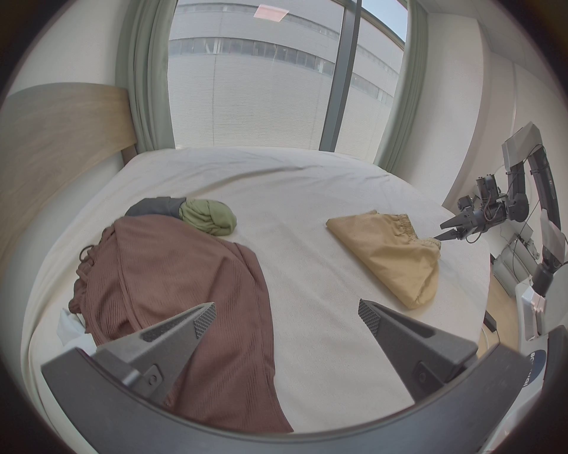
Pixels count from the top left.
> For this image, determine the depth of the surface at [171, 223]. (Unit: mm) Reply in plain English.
I'd say 233 millimeters.
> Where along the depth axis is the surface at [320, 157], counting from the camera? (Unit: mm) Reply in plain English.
Roughly 1032 millimeters.
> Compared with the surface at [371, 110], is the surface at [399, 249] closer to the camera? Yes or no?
yes
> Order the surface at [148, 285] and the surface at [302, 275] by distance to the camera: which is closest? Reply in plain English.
Should be the surface at [148, 285].
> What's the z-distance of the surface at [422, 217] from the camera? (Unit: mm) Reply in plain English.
That's 516 millimeters.
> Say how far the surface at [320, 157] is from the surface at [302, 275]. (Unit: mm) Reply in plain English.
Around 1001 millimeters.
